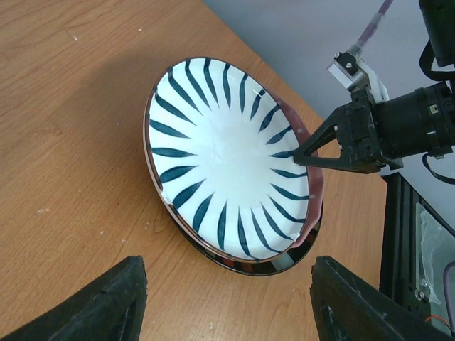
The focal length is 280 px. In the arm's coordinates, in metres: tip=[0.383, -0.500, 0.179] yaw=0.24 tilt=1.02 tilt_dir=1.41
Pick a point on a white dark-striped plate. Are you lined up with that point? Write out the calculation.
White dark-striped plate: pixel (220, 140)
Spot straight below the gripper: (118, 294)
Offset right in the image ~ 0.075 m
Offset up in the image ~ 0.155 m
Image right, in the arm's axes = (cos(yaw), sin(yaw)) = (cos(0.24), sin(0.24)) = (0.971, 0.238)
Image up, in the arm's axes = (-sin(yaw), cos(yaw)) = (-0.238, 0.971)
Move = offset right * image right + offset up * image up = 0.075 * (0.971, 0.238) + 0.155 * (-0.238, 0.971) = (0.036, 0.168) m
Target = tip + move = (0.383, -0.500) + (0.036, 0.168) = (0.419, -0.332) m
Length of the move = sqrt(0.036**2 + 0.168**2) = 0.172 m
Lined up (within 0.02 m)? 0.172 >= 0.02, so no
